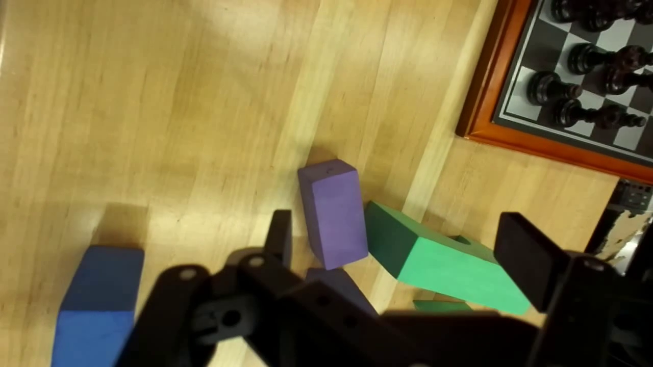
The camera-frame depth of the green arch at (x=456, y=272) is 11.5 inches.
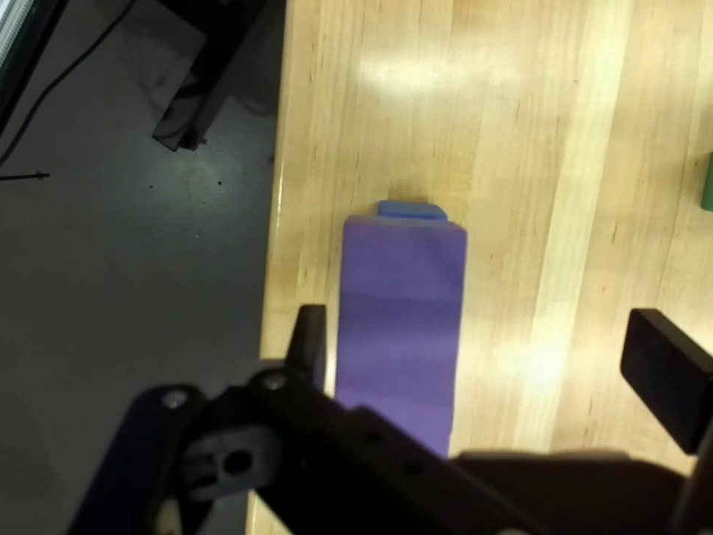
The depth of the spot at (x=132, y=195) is 53.5 inches.
